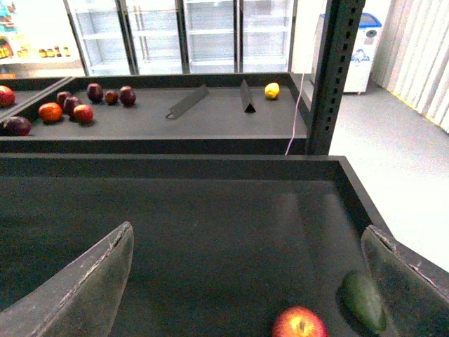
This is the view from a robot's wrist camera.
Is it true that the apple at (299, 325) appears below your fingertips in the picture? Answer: yes
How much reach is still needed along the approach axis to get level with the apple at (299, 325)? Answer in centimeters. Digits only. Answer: 16.3
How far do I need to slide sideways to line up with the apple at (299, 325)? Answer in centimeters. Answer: 10.1 right
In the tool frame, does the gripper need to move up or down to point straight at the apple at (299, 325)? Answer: down
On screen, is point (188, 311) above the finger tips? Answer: no
